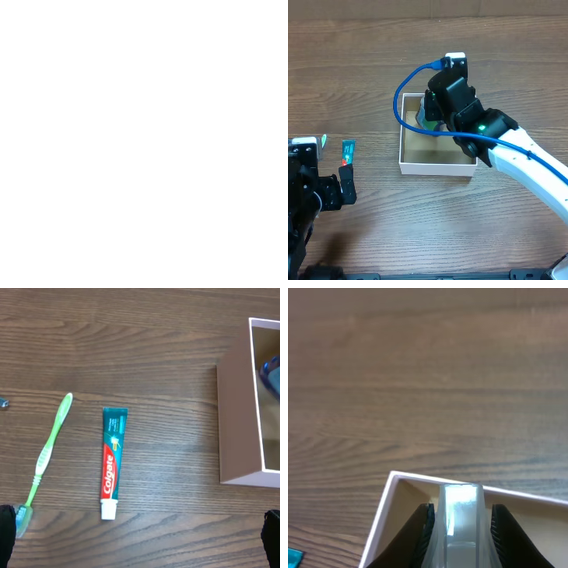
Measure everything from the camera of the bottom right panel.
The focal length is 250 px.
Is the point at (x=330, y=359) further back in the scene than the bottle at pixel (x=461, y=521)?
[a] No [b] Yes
b
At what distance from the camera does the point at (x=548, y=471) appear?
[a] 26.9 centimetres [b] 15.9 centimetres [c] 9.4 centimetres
a
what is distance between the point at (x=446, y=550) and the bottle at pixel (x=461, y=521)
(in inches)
0.4 inches
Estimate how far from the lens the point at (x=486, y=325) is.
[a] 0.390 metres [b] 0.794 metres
a
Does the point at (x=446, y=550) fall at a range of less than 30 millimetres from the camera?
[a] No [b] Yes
a
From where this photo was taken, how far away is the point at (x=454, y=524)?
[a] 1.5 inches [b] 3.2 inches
b
